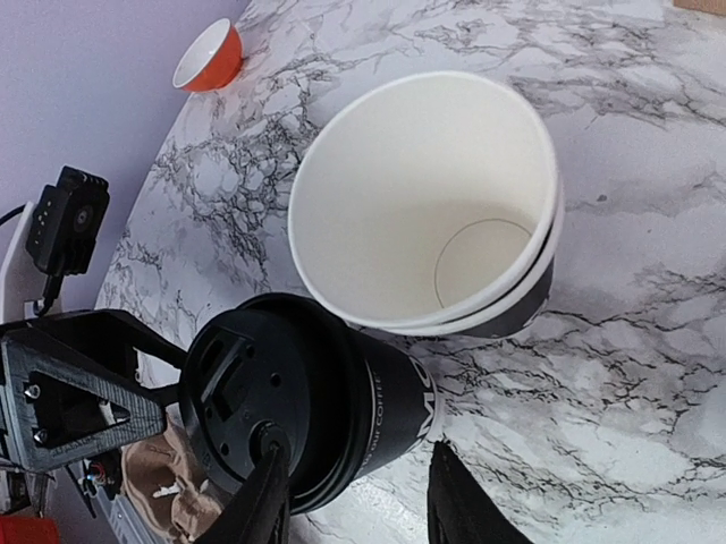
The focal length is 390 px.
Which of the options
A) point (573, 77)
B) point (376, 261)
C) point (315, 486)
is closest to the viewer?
point (315, 486)

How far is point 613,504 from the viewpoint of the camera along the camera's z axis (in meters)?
0.143

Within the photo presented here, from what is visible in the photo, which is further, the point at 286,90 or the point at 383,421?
the point at 286,90

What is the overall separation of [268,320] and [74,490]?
2.131ft

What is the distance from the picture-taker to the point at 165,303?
407 mm

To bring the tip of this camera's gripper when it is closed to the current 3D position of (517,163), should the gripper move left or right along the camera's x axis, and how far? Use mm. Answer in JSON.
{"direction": "right", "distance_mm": 56}

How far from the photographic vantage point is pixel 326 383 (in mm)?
121

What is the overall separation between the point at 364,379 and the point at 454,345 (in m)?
0.108

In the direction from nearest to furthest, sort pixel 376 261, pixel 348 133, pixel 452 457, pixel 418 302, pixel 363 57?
pixel 452 457 → pixel 348 133 → pixel 376 261 → pixel 418 302 → pixel 363 57

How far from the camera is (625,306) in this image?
0.557ft

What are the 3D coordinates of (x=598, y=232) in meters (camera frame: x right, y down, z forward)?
(0.136, -0.020, 0.188)

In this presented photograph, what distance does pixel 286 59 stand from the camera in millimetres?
414

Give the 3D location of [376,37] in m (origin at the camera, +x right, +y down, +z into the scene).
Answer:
(0.022, -0.225, 0.336)

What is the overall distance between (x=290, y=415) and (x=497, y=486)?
13.5 cm

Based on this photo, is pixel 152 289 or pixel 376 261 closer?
pixel 376 261

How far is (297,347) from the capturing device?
0.124 meters

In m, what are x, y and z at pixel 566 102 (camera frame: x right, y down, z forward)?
(0.140, -0.110, 0.216)

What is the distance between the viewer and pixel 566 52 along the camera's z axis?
0.223 metres

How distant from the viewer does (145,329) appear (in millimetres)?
202

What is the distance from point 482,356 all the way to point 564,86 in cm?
18.7

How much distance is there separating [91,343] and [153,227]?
1.080ft

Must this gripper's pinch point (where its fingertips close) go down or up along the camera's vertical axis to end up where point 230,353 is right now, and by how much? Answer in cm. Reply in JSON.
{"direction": "up", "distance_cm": 2.0}

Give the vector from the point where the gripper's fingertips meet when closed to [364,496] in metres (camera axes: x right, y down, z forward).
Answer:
(0.006, 0.092, 0.125)

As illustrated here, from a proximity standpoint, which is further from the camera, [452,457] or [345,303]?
[345,303]

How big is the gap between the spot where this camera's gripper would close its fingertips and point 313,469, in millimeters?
30

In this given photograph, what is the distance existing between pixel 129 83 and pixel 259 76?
0.261 metres

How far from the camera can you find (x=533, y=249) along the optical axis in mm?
87
